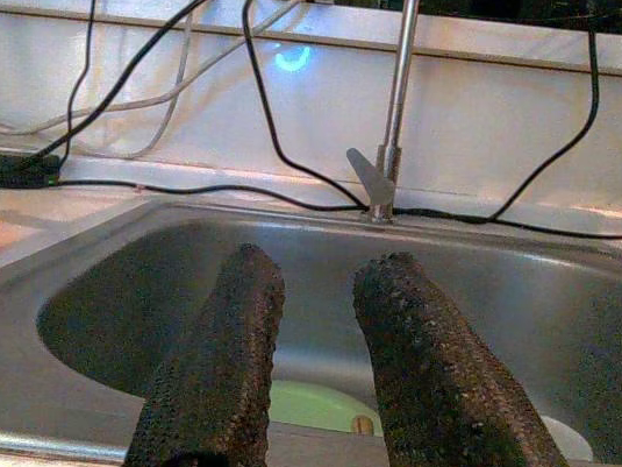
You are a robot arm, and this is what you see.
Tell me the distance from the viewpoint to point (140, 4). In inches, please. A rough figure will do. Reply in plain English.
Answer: Point (140, 4) is at a depth of 20 inches.
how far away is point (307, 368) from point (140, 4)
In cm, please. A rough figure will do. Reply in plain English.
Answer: The real-world distance between point (140, 4) and point (307, 368) is approximately 45 centimeters.
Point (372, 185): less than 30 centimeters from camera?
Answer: No
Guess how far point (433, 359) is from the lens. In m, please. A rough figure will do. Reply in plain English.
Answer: The estimated depth of point (433, 359) from the camera is 0.07 meters.
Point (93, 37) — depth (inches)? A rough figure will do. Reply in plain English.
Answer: The depth of point (93, 37) is 21 inches.
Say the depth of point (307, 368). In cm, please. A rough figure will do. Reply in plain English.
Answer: The depth of point (307, 368) is 51 centimeters.
